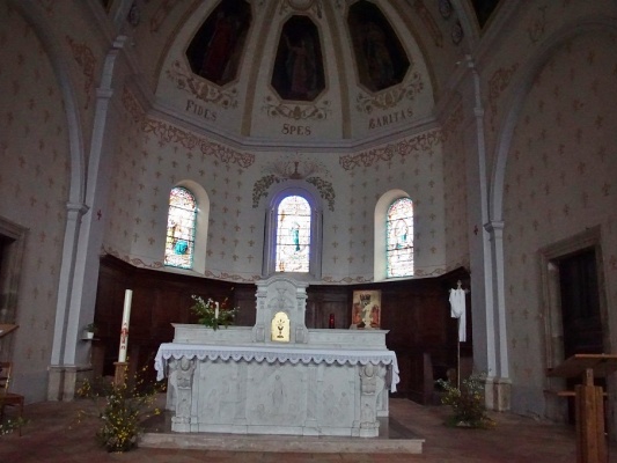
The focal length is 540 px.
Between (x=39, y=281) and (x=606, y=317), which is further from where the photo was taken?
(x=39, y=281)

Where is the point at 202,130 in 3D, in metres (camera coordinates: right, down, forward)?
(-3.39, -3.23, 17.09)

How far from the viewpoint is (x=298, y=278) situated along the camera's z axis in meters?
17.4

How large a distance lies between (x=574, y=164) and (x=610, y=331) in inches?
117

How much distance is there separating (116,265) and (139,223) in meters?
1.96

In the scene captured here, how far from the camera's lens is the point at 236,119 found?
18.0 m

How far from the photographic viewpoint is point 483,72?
13.0 meters

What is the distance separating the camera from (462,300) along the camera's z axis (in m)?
11.3

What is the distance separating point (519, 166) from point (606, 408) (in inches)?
206

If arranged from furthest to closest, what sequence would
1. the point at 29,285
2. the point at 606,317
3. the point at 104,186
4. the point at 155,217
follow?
the point at 155,217
the point at 104,186
the point at 29,285
the point at 606,317

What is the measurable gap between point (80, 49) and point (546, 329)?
36.8 feet

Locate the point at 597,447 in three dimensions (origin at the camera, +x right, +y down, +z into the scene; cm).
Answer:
(228, 170, 423)

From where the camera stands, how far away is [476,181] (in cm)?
1278

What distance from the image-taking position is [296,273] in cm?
1741

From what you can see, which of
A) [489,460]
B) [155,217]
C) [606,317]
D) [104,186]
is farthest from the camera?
[155,217]

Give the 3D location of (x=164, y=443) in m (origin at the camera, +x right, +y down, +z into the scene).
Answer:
(-1.81, 2.68, 6.77)

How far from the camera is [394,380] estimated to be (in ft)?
26.0

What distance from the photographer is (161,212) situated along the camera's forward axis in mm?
15795

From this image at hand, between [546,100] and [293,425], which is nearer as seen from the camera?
[293,425]

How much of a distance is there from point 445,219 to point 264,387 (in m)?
9.23

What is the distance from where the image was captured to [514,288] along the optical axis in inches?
445

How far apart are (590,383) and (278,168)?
14346 mm
